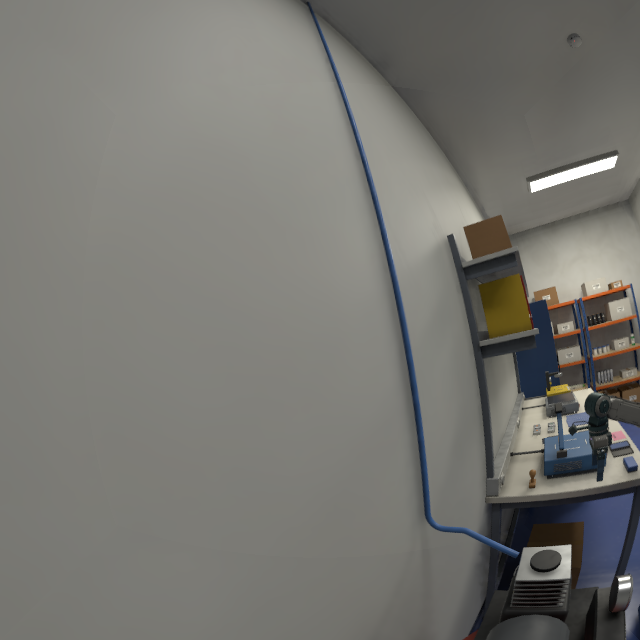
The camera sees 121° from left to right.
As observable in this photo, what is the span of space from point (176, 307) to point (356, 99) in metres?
0.949

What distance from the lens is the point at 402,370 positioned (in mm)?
583

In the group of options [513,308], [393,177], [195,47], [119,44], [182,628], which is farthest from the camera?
[513,308]

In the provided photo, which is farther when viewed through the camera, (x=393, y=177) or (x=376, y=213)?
(x=393, y=177)

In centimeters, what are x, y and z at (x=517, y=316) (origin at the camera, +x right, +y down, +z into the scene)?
(80.0, -1.4, 104.7)

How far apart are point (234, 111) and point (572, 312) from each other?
5048mm

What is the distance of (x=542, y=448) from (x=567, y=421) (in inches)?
18.00

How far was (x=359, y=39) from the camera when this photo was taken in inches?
42.45

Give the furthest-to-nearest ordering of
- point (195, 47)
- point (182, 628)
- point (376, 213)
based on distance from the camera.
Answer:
point (376, 213), point (195, 47), point (182, 628)

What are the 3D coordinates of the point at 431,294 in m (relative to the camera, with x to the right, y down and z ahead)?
(0.319, -0.073, 0.825)

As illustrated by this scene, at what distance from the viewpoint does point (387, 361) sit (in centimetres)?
54.4

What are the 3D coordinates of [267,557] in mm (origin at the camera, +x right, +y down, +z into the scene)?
(-59, 266, 263)

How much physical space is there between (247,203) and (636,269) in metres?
5.432

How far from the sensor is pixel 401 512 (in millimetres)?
480

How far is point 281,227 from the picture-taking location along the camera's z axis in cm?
40.5

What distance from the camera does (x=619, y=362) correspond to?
2911mm

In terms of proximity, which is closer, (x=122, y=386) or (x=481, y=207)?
(x=122, y=386)

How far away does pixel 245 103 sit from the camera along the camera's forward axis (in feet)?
1.317

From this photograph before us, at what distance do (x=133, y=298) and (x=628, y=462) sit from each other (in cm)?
157.8

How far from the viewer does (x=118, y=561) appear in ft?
0.508

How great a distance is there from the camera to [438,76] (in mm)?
1328

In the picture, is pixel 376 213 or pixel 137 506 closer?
pixel 137 506

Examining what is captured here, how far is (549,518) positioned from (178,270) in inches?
110.49
